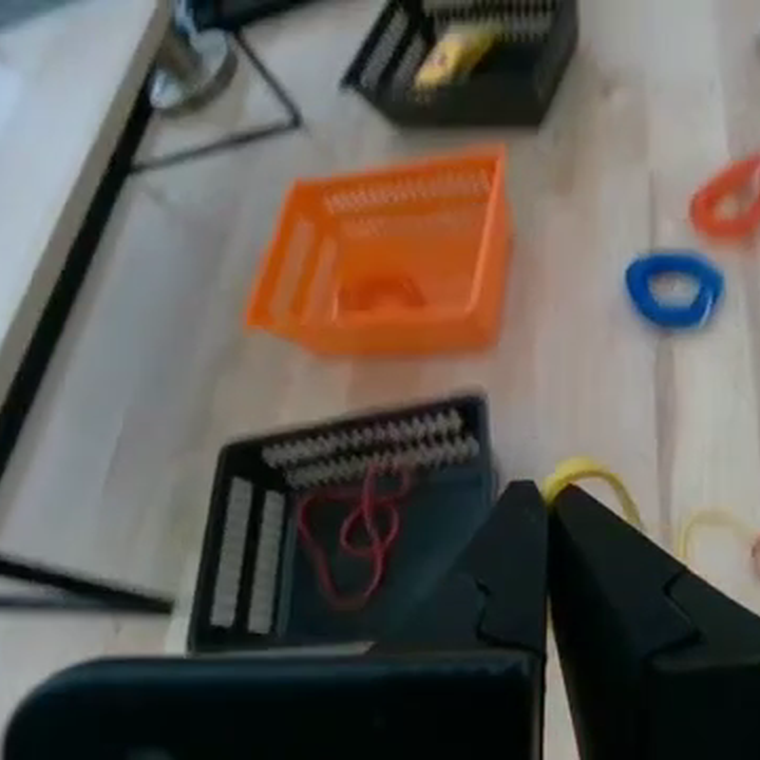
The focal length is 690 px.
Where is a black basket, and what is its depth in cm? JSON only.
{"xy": [501, 96], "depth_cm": 45.4}
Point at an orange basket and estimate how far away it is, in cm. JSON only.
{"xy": [378, 283], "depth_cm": 45.5}
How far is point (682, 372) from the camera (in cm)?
35.5
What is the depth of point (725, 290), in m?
0.367
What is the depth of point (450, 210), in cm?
43.6
